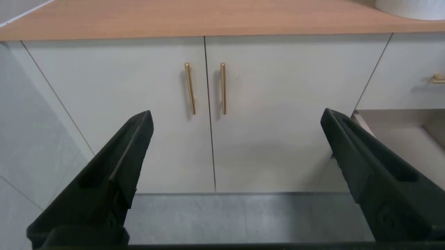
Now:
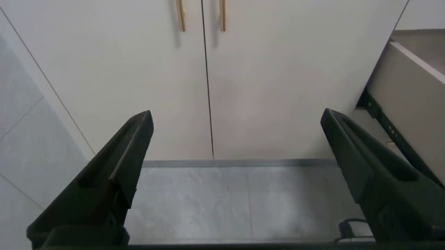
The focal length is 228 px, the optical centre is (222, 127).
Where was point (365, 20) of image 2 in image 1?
[333, 104]
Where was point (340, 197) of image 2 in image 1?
[323, 224]
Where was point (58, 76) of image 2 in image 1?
[93, 137]
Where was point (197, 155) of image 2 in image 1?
[202, 189]
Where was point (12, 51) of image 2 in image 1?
[60, 123]
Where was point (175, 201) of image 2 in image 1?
[183, 227]
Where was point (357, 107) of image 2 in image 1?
[333, 158]
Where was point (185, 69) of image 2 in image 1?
[194, 134]
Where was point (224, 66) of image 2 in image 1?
[225, 132]
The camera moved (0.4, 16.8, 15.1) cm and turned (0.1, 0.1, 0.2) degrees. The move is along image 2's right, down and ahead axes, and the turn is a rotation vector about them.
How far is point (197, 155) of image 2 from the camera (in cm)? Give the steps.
Match in image 1: (202, 189)
Lens distortion: small
Without the rotation = (202, 189) rotated by (-0.1, -0.1, -0.2) degrees = (202, 190)
Disparity in y = 190 - 155 = 35 px
Pixels from centre = 190 - 127 = 63 px
Depth = (focal length × move down - pixels from centre × move ahead) / disparity = (228 × 16.8 - 63 × 15.1) / 35 = (3830.4 - 951.3) / 35 = 2879.1 / 35 = 82.3 cm
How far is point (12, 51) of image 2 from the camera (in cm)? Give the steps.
Match in image 1: (60, 123)
Lens distortion: too large to triangulate
Depth ≈ 52.2 cm
